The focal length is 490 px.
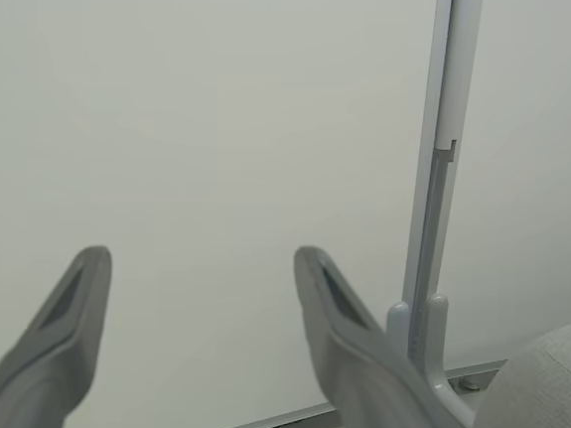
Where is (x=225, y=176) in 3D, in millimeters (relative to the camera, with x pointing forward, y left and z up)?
(623, 76, 49)

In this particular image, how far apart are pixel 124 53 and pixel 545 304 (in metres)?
0.891

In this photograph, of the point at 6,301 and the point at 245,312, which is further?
the point at 245,312

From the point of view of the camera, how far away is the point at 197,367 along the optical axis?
2.237ft

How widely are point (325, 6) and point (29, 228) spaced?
45.2 centimetres

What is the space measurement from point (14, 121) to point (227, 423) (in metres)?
0.531

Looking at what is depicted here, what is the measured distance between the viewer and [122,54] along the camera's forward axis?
52.7 centimetres

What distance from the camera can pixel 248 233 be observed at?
661 millimetres

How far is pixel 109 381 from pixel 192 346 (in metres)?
0.122

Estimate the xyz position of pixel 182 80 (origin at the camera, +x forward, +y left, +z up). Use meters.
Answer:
(0.566, 0.121, 0.158)

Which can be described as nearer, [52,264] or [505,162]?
[52,264]

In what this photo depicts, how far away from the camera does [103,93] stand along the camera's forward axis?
20.80 inches

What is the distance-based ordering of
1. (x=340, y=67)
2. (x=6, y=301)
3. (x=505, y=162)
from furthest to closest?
1. (x=505, y=162)
2. (x=340, y=67)
3. (x=6, y=301)

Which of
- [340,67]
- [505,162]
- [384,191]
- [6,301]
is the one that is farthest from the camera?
[505,162]

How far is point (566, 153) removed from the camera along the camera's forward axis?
885 millimetres

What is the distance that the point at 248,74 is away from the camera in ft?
1.970

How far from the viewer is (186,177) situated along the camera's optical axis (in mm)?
599

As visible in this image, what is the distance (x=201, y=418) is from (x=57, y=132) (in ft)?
1.519

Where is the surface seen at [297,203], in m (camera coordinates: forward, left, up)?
(0.681, -0.017, 0.015)

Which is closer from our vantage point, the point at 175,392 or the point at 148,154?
the point at 148,154

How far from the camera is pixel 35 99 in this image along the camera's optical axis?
1.633ft

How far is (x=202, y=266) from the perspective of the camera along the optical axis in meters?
0.641

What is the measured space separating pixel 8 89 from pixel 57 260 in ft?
0.665
